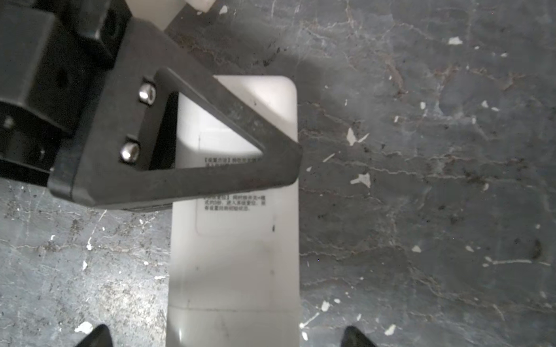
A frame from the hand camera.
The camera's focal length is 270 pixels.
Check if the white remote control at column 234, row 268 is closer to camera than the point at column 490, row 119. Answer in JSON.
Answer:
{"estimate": true}
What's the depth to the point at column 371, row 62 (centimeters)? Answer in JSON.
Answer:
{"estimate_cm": 17.5}
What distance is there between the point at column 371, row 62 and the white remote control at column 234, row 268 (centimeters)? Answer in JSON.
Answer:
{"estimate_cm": 14.1}
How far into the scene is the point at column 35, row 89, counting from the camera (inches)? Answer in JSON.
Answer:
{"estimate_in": 2.5}
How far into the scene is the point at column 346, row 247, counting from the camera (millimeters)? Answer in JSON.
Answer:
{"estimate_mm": 165}
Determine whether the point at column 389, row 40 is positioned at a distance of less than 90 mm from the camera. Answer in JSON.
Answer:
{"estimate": false}
